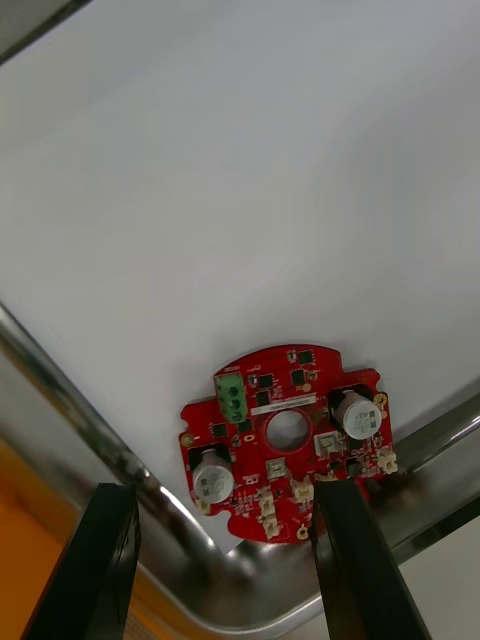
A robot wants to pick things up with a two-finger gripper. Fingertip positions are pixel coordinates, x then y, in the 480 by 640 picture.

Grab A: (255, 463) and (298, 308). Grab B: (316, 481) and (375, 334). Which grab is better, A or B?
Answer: B

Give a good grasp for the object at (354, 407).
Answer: [[315, 445], [382, 375]]

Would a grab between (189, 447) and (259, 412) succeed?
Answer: No

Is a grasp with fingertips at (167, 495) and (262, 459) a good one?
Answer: Yes

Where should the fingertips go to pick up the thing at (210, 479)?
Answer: [[165, 473], [257, 462]]

